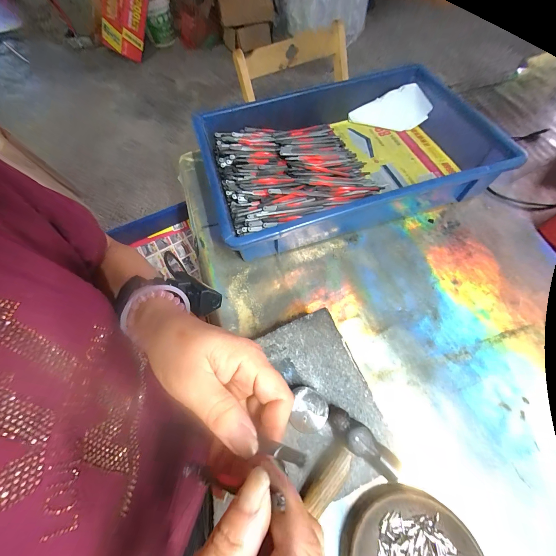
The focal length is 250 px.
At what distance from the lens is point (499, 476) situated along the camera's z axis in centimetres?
24.9

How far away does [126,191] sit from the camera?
1295 millimetres

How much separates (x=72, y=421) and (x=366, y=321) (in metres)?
0.305

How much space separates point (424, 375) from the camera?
11.45 inches

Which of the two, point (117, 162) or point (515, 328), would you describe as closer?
point (515, 328)

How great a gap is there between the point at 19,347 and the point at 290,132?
0.471m

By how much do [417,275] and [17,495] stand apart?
1.369ft

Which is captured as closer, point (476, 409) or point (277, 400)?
point (277, 400)

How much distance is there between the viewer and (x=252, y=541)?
0.351ft

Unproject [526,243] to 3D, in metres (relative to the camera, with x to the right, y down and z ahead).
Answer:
(0.367, -0.051, 0.368)

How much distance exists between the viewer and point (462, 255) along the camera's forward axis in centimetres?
35.7

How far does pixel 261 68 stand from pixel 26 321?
946 millimetres

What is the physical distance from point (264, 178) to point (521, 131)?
49.8 cm

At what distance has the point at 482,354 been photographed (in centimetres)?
29.7

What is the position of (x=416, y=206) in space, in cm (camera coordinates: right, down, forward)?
(21.9, -11.2, 39.3)

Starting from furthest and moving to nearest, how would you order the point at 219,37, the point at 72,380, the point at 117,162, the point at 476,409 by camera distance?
the point at 219,37, the point at 117,162, the point at 476,409, the point at 72,380

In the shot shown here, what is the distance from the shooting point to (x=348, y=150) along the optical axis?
450mm

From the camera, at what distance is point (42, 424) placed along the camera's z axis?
161 mm

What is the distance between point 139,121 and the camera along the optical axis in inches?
63.37

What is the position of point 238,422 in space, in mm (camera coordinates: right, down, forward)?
(-24, 87, 150)

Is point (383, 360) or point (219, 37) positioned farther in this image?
point (219, 37)

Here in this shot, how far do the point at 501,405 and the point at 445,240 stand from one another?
8.57 inches

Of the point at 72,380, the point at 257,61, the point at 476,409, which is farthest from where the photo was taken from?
the point at 257,61
